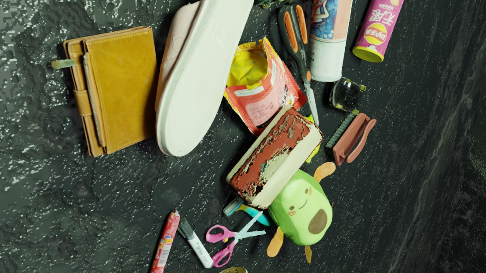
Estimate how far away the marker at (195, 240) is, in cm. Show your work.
Edge pixels: (179, 221), (211, 267)
True span parallel to the image plane ~ 9.2 cm
Span in the image = sqrt((211 - 179)**2 + (267 - 221)**2) = 56 px
Focal length ~ 400 px
Depth = focal length * true span / span in the image = 400 * 9.2 / 56 = 65.7 cm
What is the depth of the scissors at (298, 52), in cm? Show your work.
Edge pixels: (294, 1), (317, 125)
True span parallel to the image plane ~ 21.8 cm
Span in the image = sqrt((317 - 294)**2 + (125 - 1)**2) = 126 px
Depth = focal length * true span / span in the image = 400 * 21.8 / 126 = 69.2 cm
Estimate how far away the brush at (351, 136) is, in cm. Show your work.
Edge pixels: (371, 118), (336, 165)
True span parallel to the image plane ~ 14.0 cm
Span in the image = sqrt((371 - 336)**2 + (165 - 118)**2) = 59 px
Depth = focal length * true span / span in the image = 400 * 14.0 / 59 = 94.9 cm
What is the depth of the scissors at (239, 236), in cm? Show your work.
Edge pixels: (206, 232), (262, 215)
True span parallel to the image plane ~ 10.6 cm
Span in the image = sqrt((262 - 206)**2 + (232 - 215)**2) = 59 px
Depth = focal length * true span / span in the image = 400 * 10.6 / 59 = 71.9 cm
